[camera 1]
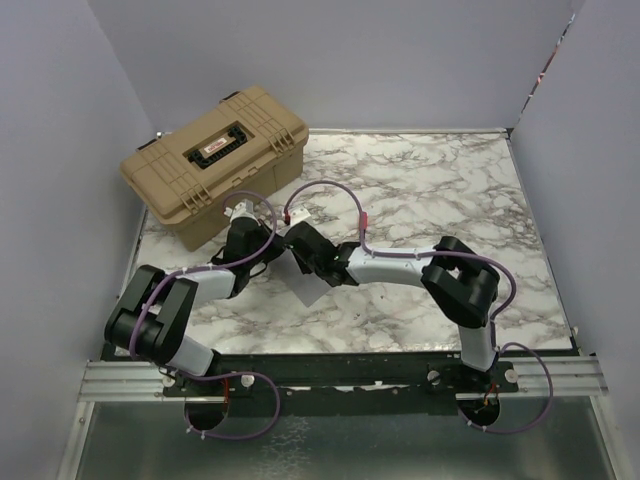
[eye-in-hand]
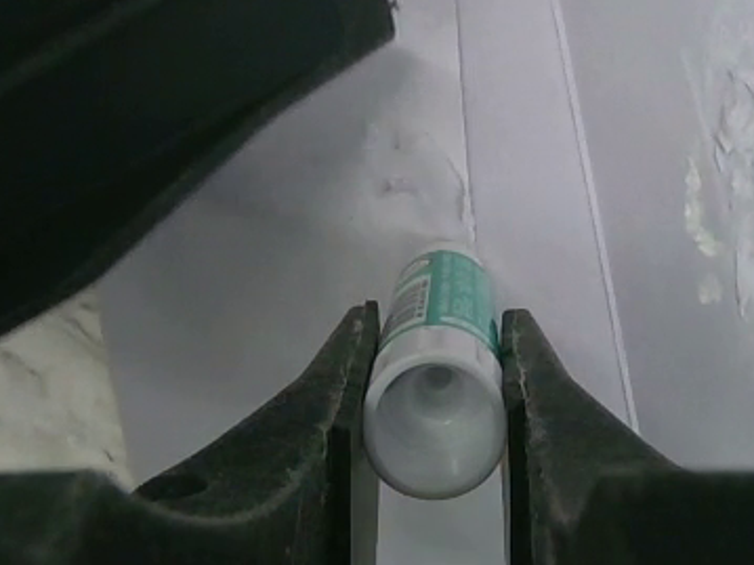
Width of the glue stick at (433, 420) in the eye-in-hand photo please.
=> 18 millimeters or so.
